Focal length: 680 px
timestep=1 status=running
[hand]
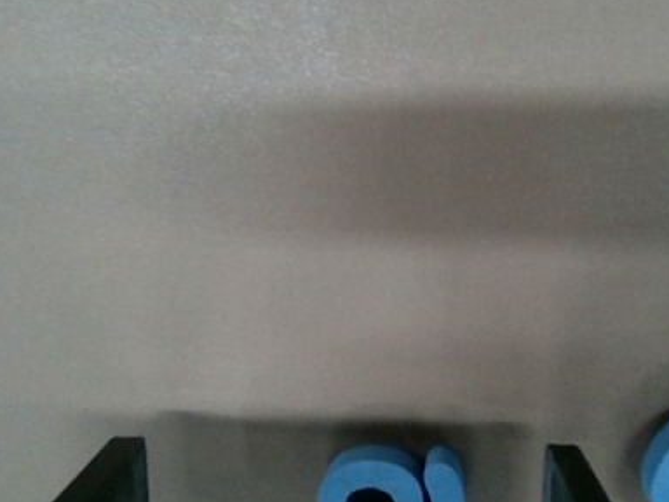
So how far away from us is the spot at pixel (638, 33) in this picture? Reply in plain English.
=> Roughly 132 mm from the viewpoint.
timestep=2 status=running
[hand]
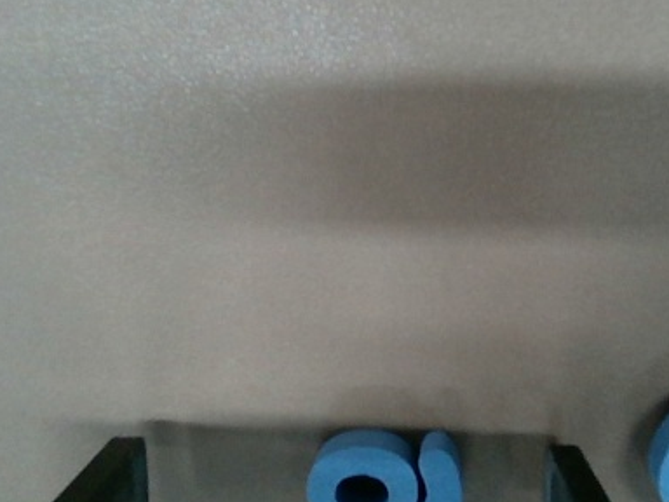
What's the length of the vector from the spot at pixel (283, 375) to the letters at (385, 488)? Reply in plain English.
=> About 34 mm apart.
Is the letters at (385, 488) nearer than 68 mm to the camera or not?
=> no
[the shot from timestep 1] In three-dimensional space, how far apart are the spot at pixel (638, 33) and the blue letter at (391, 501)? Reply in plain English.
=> Best guess: 118 mm.
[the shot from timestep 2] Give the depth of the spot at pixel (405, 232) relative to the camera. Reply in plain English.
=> I'd say 139 mm.
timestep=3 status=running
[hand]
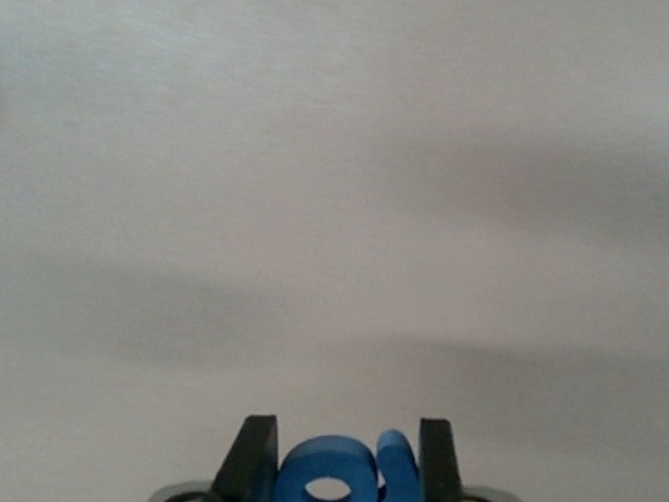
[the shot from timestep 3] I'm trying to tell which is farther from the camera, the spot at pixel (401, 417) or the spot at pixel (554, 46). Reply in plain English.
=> I think the spot at pixel (401, 417).
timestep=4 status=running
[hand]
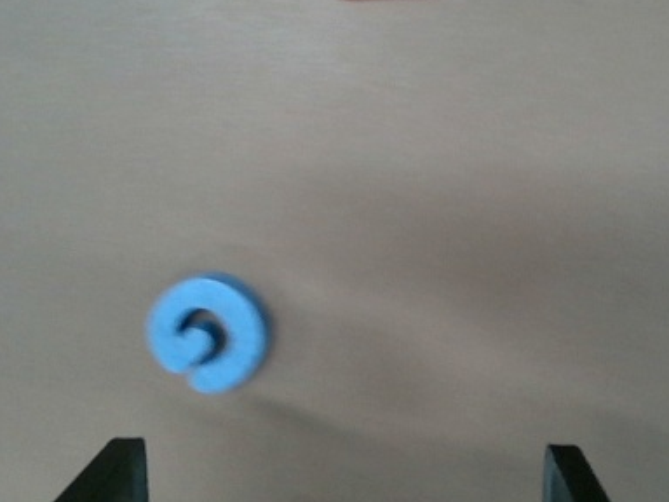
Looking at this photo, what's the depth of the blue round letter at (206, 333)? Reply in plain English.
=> Depth: 194 mm.
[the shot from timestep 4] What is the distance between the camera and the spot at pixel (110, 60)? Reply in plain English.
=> About 190 mm.
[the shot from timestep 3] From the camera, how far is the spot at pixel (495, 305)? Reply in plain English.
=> 246 mm.
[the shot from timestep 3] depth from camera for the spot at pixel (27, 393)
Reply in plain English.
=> Approximately 277 mm.
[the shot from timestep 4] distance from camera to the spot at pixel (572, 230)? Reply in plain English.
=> I'd say 179 mm.
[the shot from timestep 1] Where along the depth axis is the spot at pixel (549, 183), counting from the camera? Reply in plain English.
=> It's 141 mm away.
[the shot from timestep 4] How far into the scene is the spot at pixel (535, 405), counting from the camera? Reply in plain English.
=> 189 mm or so.
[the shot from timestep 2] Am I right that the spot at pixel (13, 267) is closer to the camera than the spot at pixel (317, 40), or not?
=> no
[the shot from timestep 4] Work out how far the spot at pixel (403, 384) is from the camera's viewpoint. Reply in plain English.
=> Estimated at 194 mm.
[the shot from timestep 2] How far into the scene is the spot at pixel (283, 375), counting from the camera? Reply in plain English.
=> That's 151 mm.
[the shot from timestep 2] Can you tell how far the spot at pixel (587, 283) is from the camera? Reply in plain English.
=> Around 136 mm.
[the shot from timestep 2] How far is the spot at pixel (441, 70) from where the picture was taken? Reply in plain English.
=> That's 131 mm.
